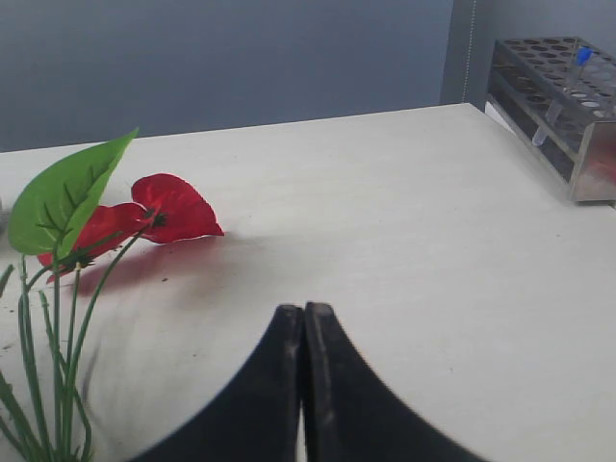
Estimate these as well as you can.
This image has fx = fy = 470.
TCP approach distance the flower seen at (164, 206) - 270 millimetres
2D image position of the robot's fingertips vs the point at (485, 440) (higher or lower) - higher
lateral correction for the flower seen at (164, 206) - left: 114 millimetres
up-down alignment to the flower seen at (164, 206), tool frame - down: 61 millimetres
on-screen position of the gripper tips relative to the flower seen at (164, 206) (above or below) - below
